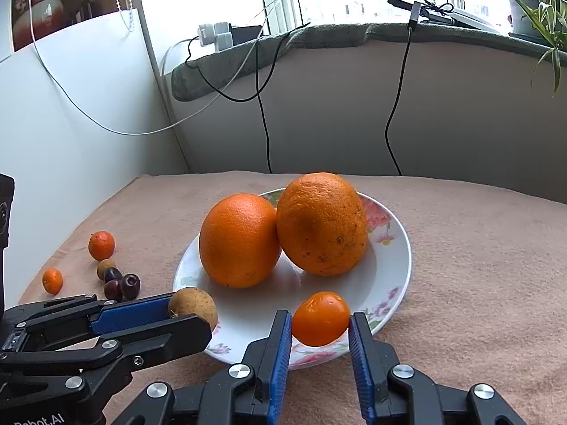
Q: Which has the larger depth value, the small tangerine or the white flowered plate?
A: the white flowered plate
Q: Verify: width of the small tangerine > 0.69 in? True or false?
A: true
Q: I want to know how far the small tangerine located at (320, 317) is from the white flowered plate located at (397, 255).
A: about 3 in
